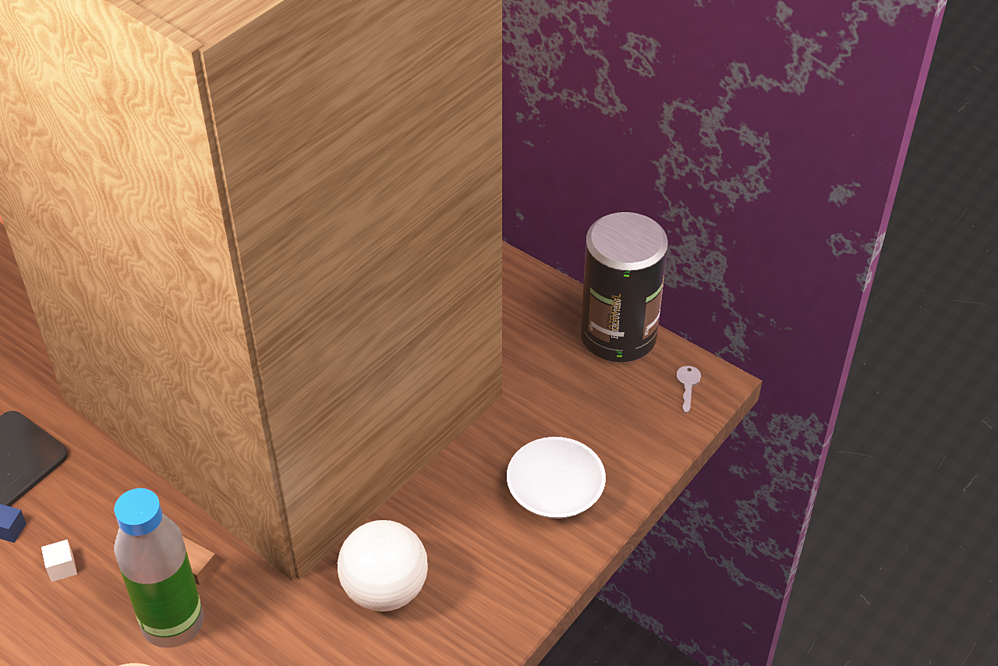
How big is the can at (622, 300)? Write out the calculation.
Actual size ≈ 13.2 cm
Edge pixels: (619, 362), (628, 212)
Apparent size = sqrt((628 - 619)^2 + (362 - 212)^2) = 150 px
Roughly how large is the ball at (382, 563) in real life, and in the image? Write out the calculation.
Actual size ≈ 6.5 cm
Edge pixels: (382, 520), (382, 611)
Apparent size = 611 - 520 = 91 px
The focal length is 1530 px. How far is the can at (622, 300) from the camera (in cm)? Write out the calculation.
Distance from the camera = focal length * actual size / apparent size = 1530 * 13.2 / 150 = 134.6 cm
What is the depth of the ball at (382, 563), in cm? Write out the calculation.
Distance from the camera = focal length * actual size / apparent size = 1530 * 6.5 / 91 = 109.3 cm
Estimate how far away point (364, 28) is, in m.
0.883
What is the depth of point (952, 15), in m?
2.939
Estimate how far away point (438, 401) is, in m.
1.196
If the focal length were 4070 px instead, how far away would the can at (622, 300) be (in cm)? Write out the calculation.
Distance from the camera = focal length * actual size / apparent size = 4070 * 13.2 / 150 = 358.2 cm
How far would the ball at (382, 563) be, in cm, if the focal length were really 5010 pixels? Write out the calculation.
Distance from the camera = focal length * actual size / apparent size = 5010 * 6.5 / 91 = 357.9 cm
